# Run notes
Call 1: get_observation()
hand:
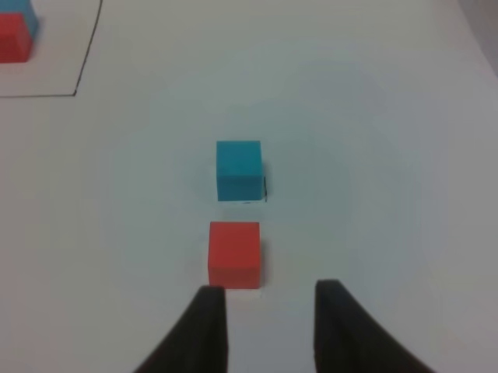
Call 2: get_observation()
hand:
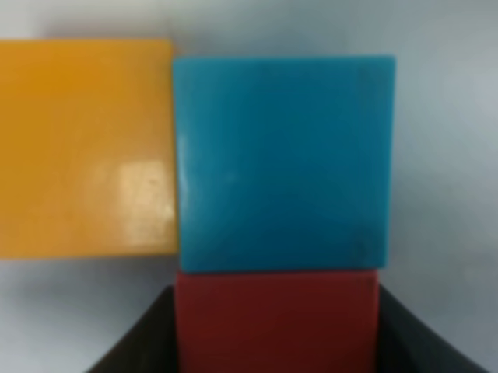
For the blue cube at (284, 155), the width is 44 millimeters.
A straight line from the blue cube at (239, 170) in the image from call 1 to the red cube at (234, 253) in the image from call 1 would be 83 millimeters long.
